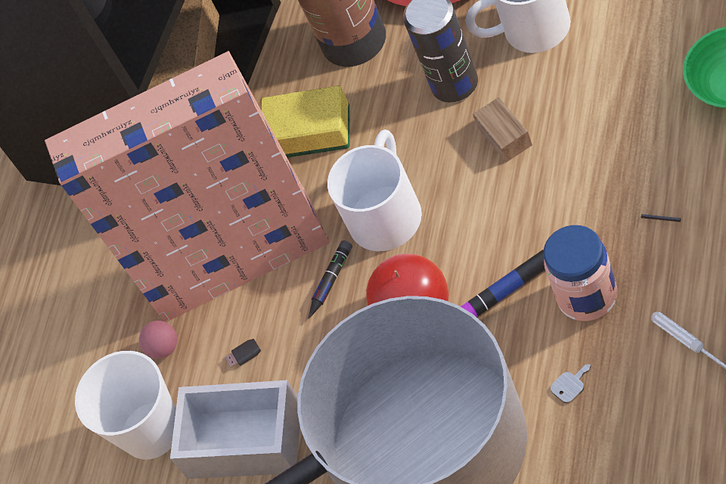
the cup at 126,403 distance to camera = 6.1 feet
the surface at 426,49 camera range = 6.2 feet
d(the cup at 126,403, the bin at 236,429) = 0.4 feet
